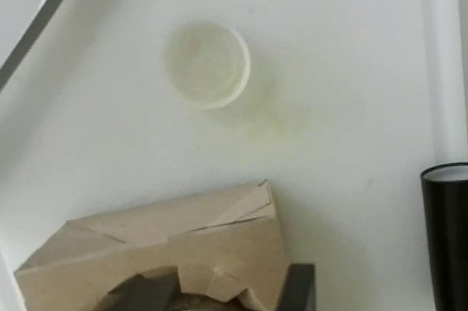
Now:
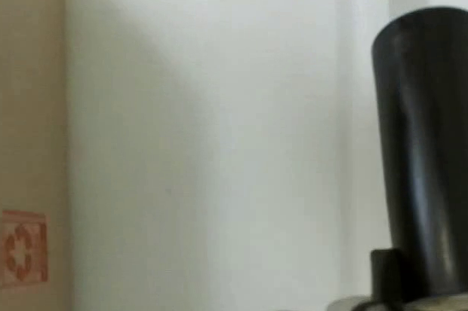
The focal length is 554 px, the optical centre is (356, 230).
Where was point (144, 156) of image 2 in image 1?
[332, 287]
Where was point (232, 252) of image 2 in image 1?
out of view
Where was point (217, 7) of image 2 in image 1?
[363, 191]
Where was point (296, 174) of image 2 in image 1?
[420, 279]
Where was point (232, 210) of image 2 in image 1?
[385, 306]
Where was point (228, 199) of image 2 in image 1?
[382, 301]
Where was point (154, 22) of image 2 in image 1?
[326, 208]
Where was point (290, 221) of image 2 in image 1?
[418, 306]
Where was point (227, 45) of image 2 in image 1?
[372, 213]
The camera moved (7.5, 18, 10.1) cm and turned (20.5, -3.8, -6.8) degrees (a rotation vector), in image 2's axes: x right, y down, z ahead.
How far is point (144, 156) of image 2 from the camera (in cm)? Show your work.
Same point in image 1: (332, 287)
Lens distortion: small
Corrected for the turn = (332, 287) rotated by (-20.5, 3.8, 6.8) degrees = (348, 503)
Shift in y = 503 − 156 = 347 px
Pixels from centre = 503 − 230 = 273 px
Depth = (focal length × move down − pixels from centre × move ahead) / shift = (554 × 18 − 273 × 10.1) / 347 = (9972 − 2757.3) / 347 = 7214.7 / 347 = 20.8 cm
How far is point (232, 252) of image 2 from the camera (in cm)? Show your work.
Same point in image 1: out of view, so can't triangulate
Depth by eye ≈ 21.1 cm
